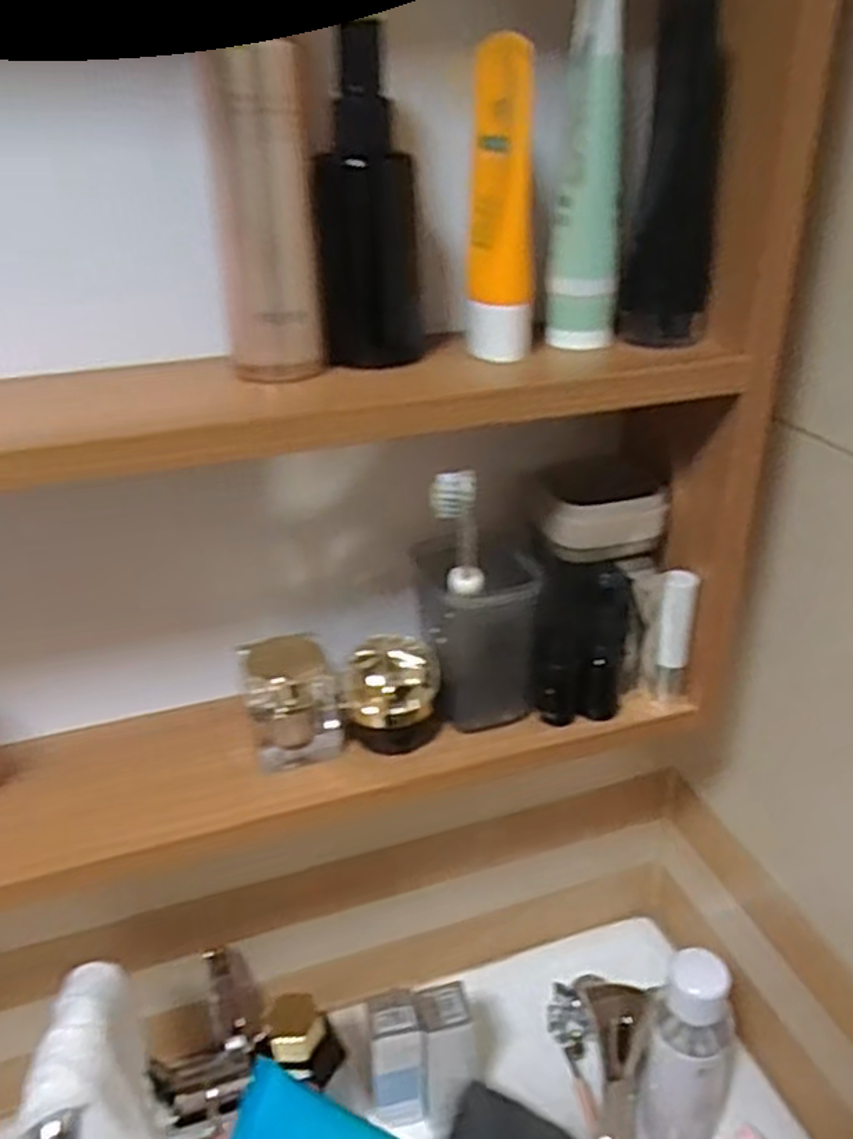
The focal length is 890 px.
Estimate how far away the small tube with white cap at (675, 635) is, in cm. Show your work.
Endpoints: (683, 570), (665, 700)
Real size ≈ 7.2 cm
Apparent size = √((683 − 665)² + (700 − 570)²) = 131 px
Depth = focal length × real size / apparent size = 890 × 7.2 / 131 = 48.9 cm
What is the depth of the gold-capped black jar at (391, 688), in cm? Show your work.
Endpoints: (391, 636), (391, 755)
Real size ≈ 6.2 cm
Apparent size = 755 − 636 = 119 px
Depth = focal length × real size / apparent size = 890 × 6.2 / 119 = 46.4 cm
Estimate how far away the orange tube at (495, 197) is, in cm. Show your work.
Endpoints: (501, 32), (499, 362)
Real size ≈ 14.4 cm
Apparent size = √((501 − 499)² + (362 − 32)²) = 330 px
Depth = focal length × real size / apparent size = 890 × 14.4 / 330 = 38.8 cm
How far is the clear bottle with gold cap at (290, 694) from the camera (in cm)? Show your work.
Endpoints: (278, 636), (305, 764)
Real size ≈ 6.8 cm
Apparent size = √((305 − 278)² + (764 − 636)²) = 131 px
Depth = focal length × real size / apparent size = 890 × 6.8 / 131 = 46.2 cm
